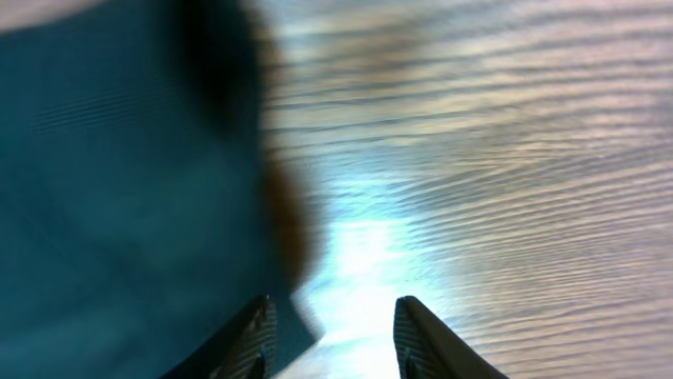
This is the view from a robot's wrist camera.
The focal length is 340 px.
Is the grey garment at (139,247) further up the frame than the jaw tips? yes
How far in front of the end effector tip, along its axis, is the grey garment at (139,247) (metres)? 0.074 m
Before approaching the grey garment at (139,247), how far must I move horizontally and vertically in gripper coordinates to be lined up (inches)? 4.0 in left / 1.2 in down
